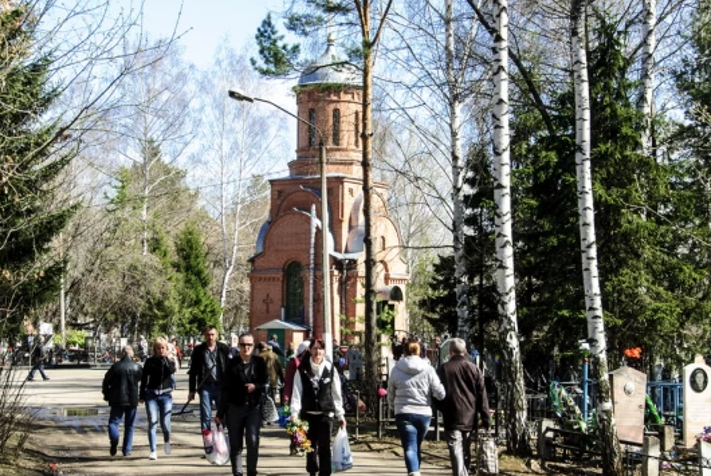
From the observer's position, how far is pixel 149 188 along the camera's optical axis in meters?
52.2

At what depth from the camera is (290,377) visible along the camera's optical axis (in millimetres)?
12537

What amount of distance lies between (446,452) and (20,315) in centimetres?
753

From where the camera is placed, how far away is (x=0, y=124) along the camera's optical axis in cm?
1313

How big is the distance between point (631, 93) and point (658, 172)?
98.2 inches

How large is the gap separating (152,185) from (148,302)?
8139mm

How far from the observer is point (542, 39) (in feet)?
96.0

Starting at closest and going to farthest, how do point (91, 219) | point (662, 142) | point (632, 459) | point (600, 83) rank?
point (632, 459) < point (600, 83) < point (662, 142) < point (91, 219)

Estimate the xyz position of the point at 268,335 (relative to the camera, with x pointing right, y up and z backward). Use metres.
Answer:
(-3.74, -4.23, -44.16)

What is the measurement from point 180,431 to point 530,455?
736cm

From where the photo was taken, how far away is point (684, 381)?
46.8ft

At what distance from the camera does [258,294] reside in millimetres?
50709

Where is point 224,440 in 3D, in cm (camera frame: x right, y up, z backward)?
(-161, -249, -1255)

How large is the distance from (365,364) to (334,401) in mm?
9018

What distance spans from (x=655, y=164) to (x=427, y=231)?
4727 centimetres

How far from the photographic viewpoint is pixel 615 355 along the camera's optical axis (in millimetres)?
20260

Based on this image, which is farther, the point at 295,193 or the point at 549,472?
the point at 295,193

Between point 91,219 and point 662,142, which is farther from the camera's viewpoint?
point 91,219

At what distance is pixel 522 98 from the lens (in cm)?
2459

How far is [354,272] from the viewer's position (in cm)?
4897

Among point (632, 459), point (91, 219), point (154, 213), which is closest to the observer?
point (632, 459)

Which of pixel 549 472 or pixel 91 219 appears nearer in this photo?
pixel 549 472

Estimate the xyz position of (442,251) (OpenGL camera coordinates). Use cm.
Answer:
(575, -89, -6831)
